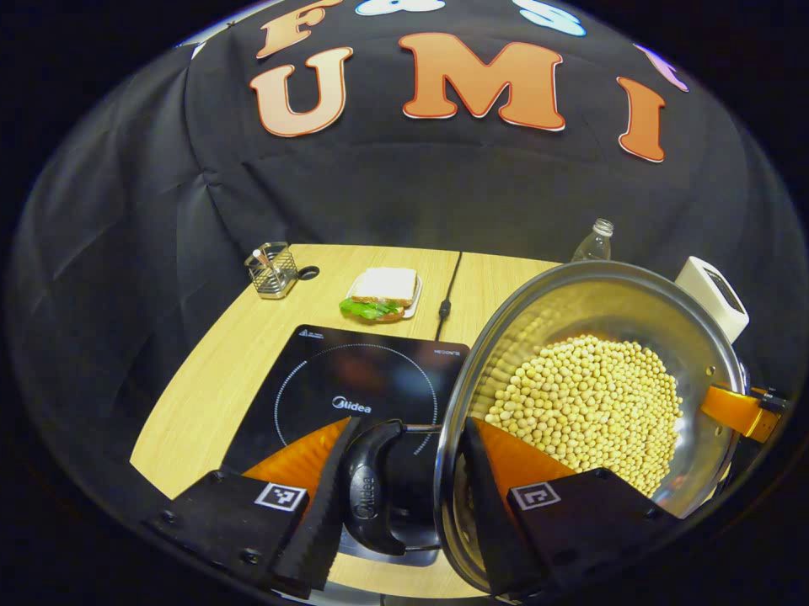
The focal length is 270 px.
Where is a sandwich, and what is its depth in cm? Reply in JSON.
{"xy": [382, 293], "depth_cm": 44.7}
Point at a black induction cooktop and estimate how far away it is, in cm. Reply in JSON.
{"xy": [329, 394], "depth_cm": 28.9}
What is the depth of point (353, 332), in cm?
37.1
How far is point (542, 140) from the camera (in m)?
0.397
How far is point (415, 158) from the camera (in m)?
0.516
